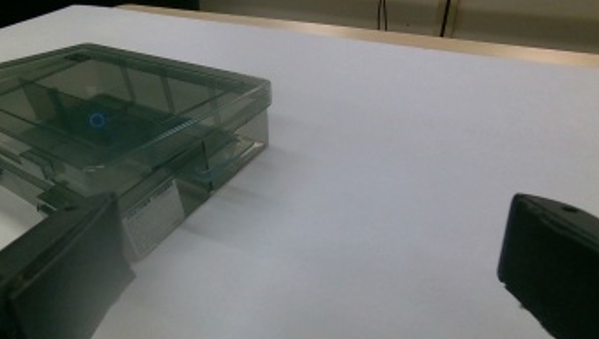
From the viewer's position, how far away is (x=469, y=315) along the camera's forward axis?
165mm

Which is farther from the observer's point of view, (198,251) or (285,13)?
(285,13)

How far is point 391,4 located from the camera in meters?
1.469

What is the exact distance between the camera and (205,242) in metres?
0.202

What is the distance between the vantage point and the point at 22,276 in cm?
5.6

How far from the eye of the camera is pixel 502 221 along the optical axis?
20.8 cm

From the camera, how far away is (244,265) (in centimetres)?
18.9

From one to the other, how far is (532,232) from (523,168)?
0.623 feet

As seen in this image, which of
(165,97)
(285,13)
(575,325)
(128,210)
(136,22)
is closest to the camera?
(575,325)

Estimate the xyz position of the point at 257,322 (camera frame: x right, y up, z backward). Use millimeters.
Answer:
(-19, -66, -164)

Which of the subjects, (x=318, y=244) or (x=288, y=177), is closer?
(x=318, y=244)

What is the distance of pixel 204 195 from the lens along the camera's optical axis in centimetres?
22.4

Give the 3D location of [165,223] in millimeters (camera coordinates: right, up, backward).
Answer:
(-72, -29, -200)

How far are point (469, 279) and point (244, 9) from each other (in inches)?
67.63

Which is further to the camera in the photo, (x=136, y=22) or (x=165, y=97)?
(x=136, y=22)

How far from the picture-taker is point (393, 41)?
49.5 cm

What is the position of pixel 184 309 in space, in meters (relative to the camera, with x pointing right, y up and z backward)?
(-0.052, -0.064, -0.169)

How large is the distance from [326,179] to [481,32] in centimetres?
142.6

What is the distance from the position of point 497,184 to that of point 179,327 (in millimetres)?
192

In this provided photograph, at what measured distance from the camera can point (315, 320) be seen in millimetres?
164

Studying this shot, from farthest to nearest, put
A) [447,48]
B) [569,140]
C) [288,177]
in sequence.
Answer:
[447,48], [569,140], [288,177]

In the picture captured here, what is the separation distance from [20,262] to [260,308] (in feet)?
0.406
